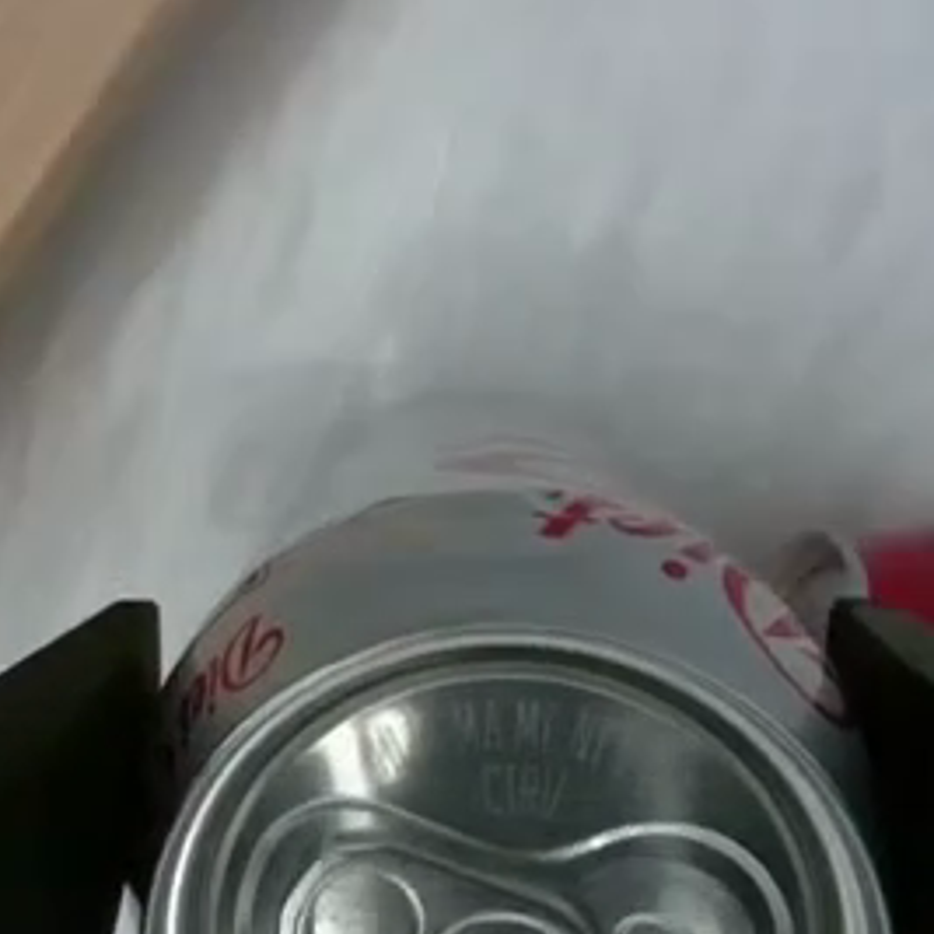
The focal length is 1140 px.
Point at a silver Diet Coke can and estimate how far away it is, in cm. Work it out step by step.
Pixel: (512, 876)
Edge pixels: (162, 759), (858, 759)
Size in pixels = 858 − 162 = 696 px
Physical size ≈ 5.1 cm
Depth = focal length × physical size ÷ size in pixels = 1140 × 5.1 ÷ 696 = 8.4 cm
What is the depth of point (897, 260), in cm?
18.3
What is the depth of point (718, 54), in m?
0.181
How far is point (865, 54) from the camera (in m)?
0.179
